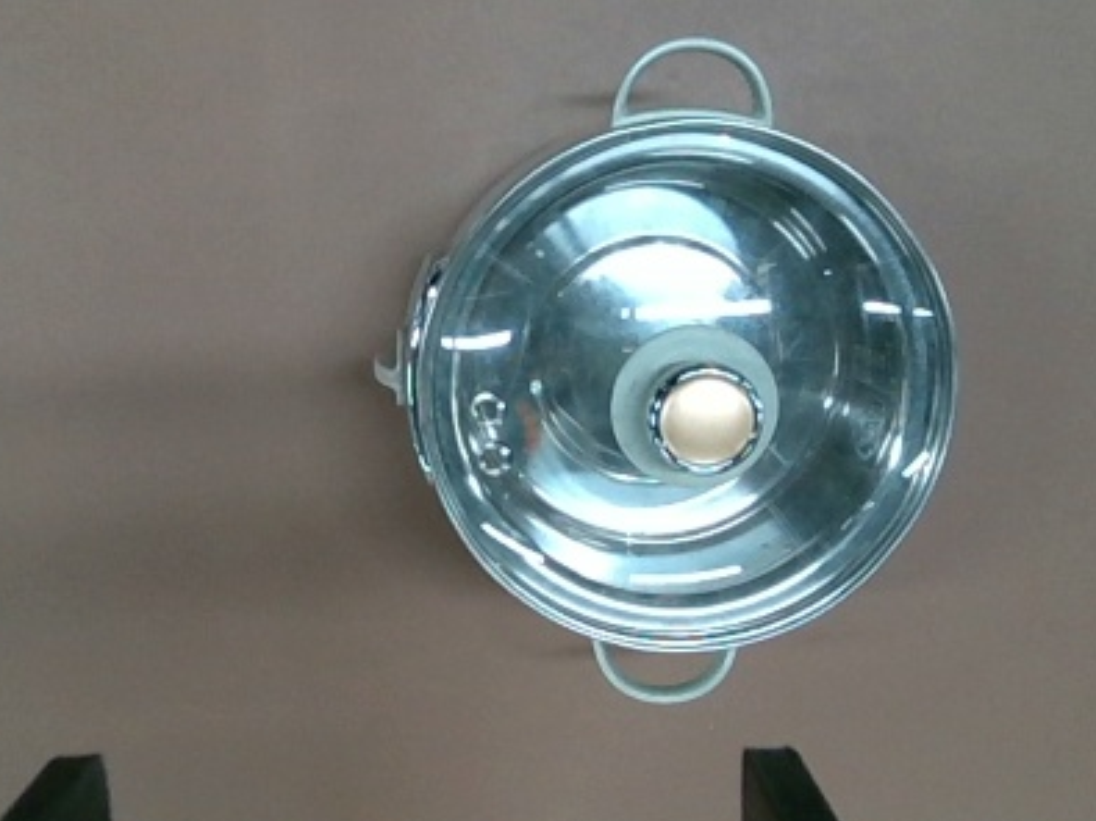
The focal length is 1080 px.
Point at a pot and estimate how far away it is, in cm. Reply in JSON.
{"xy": [686, 417], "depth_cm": 45.1}
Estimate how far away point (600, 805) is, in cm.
65.2
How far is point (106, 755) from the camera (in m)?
0.649
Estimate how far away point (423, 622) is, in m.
0.634
